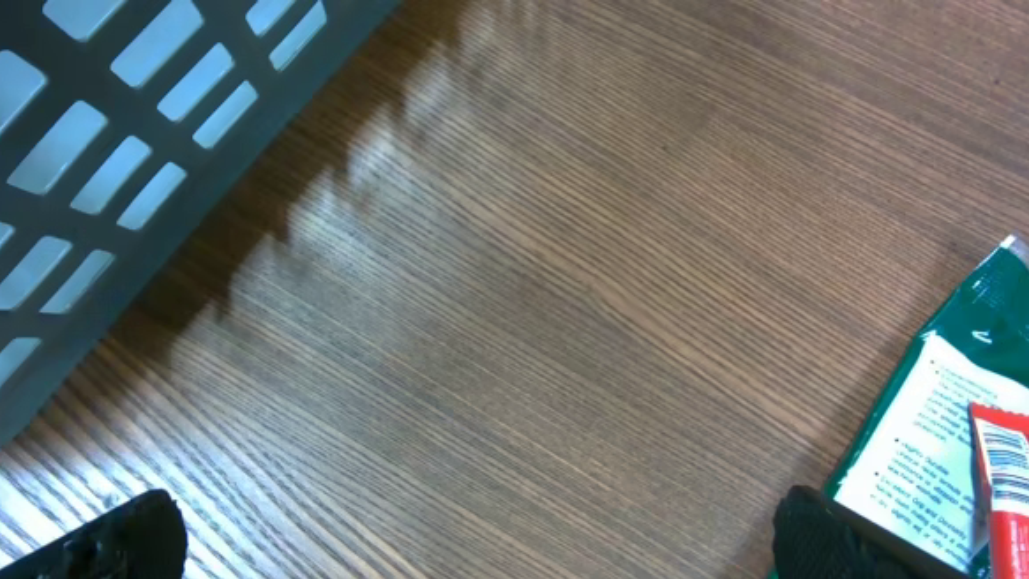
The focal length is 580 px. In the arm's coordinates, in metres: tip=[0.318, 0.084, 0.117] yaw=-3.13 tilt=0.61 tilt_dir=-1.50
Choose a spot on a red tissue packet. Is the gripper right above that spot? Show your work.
Red tissue packet: at (1008, 433)
Spot straight below the gripper: (493, 457)
Gap right in the picture ≈ 0.183 m
Gap up in the picture ≈ 0.012 m
Picture right, in the arm's axes = (cos(yaw), sin(yaw)) = (cos(-3.13), sin(-3.13)) = (-1.000, -0.012)
Picture up, in the arm's axes = (-sin(yaw), cos(yaw)) = (0.012, -1.000)
Move = gap right × picture right + gap up × picture up = 0.183 × (-1.000, -0.012) + 0.012 × (0.012, -1.000) = (-0.183, -0.014) m
Goal = tip + move = (0.318, 0.084) + (-0.183, -0.014) = (0.135, 0.070) m
Distance to move = √((-0.183)² + (-0.014)²) = 0.184 m
Lined up (within 0.02 m)? 0.184 ≥ 0.02, so no
